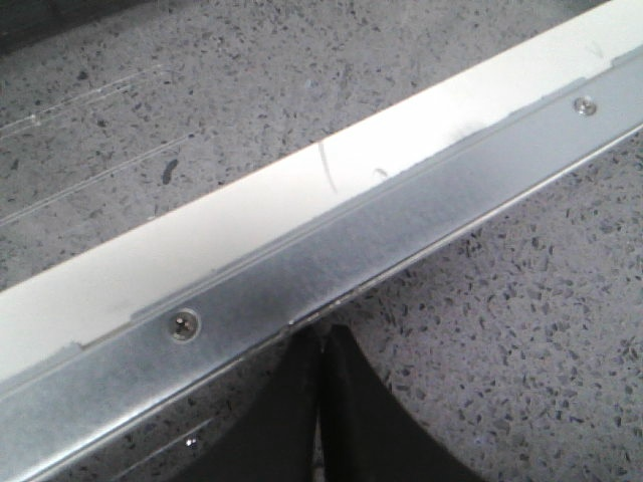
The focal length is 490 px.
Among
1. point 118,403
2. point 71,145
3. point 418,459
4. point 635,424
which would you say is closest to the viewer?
point 418,459

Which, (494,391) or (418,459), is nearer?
(418,459)

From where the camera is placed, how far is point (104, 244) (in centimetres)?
11.4

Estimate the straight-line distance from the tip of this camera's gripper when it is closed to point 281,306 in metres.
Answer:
0.02

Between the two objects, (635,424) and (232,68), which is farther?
(232,68)

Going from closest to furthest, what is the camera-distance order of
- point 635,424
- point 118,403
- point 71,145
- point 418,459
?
point 418,459, point 118,403, point 635,424, point 71,145

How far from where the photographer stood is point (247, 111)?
0.17m

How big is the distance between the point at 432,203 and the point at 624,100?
0.07 meters

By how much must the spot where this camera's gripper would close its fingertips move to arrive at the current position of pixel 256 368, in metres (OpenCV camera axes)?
(-0.018, 0.007, 0.020)

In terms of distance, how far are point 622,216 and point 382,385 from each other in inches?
4.80

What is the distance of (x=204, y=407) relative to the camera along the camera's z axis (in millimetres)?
131

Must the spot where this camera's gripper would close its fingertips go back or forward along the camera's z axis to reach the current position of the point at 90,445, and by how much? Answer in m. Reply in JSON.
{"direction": "back", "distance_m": 0.018}

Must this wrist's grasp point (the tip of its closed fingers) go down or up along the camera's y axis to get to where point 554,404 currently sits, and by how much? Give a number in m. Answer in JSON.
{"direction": "down", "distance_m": 0.018}

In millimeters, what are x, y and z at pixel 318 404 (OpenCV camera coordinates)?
(-1, 35, 95)

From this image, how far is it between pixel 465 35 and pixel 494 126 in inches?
2.87

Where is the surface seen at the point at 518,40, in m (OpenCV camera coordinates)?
(0.076, -0.070, 0.193)

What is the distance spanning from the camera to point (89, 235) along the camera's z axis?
0.486ft

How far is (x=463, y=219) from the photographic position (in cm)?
12.3

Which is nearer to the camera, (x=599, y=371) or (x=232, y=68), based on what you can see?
(x=599, y=371)

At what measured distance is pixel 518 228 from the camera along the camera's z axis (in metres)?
0.16

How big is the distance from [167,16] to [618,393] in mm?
192

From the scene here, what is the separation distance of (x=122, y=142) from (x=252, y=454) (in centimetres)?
12.4

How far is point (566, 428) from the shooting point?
0.14 metres

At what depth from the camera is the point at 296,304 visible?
0.362ft

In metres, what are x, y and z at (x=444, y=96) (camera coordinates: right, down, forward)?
(0.034, -0.035, 0.138)

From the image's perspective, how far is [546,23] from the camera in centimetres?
19.8
